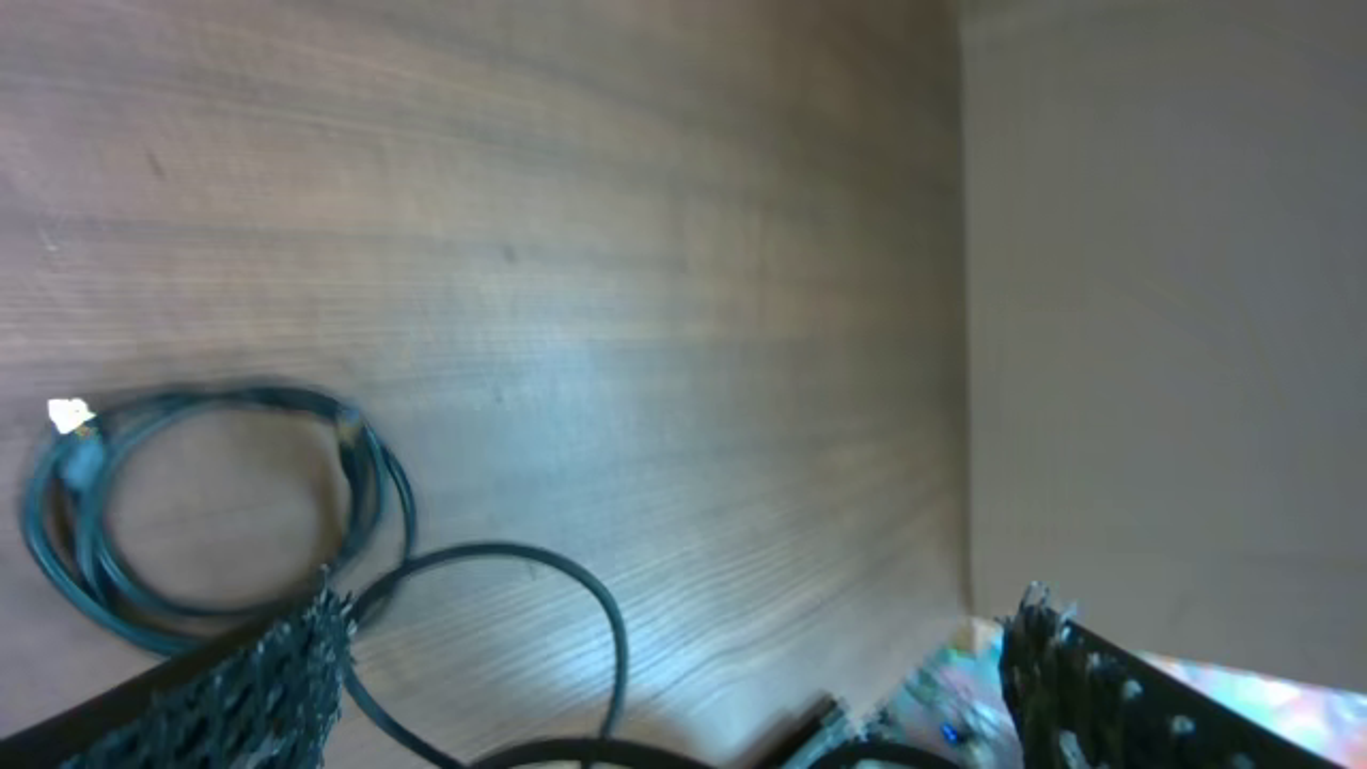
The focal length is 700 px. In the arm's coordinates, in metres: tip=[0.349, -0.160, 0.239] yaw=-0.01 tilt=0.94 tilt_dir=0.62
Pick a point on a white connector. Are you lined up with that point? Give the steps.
White connector: at (69, 417)
Going straight down, the gripper lands at: (194, 485)
Gap right in the image ≈ -0.038 m
Gap up in the image ≈ 0.027 m
Image right, in the arm's axes = (cos(yaw), sin(yaw)) = (cos(-0.01), sin(-0.01)) = (1.000, -0.010)
Image up, in the arm's axes = (-sin(yaw), cos(yaw)) = (0.010, 1.000)
Move = gap right · image right + gap up · image up = -0.038 · (1.000, -0.010) + 0.027 · (0.010, 1.000) = (-0.038, 0.027) m
New position = tip + move = (0.349, -0.160) + (-0.038, 0.027) = (0.311, -0.133) m
Length of the move = √((-0.038)² + 0.027²) = 0.047 m
Lined up (within 0.02 m)? 0.047 ≥ 0.02, so no
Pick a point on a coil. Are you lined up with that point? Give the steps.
Coil: at (193, 503)
Going straight down, the gripper lands at: (194, 485)
Gap right in the image ≈ 0.000 m
Gap up in the image ≈ -0.006 m
Image right, in the arm's axes = (cos(yaw), sin(yaw)) = (cos(-0.01), sin(-0.01)) = (1.000, -0.010)
Image up, in the arm's axes = (-sin(yaw), cos(yaw)) = (0.010, 1.000)
Move = gap right · image right + gap up · image up = 0.000 · (1.000, -0.010) + (-0.006) · (0.010, 1.000) = (0.000, -0.006) m
New position = tip + move = (0.349, -0.160) + (0.000, -0.006) = (0.349, -0.166) m
Length of the move = √(0.000² + (-0.006)²) = 0.006 m
Lined up (within 0.02 m)? 0.006 < 0.02, so yes
